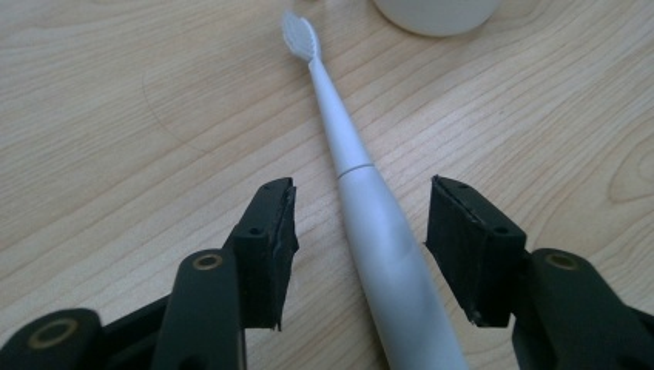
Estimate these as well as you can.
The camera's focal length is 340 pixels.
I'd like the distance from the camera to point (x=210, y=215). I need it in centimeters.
About 14.1 cm.
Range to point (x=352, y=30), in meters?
0.171 m.
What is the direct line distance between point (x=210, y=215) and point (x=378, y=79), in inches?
Straight line: 4.0 in.
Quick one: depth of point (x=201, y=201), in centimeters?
About 14.3 cm from the camera.
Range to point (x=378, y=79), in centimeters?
It's 16.2 cm away.
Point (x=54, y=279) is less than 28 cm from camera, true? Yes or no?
yes
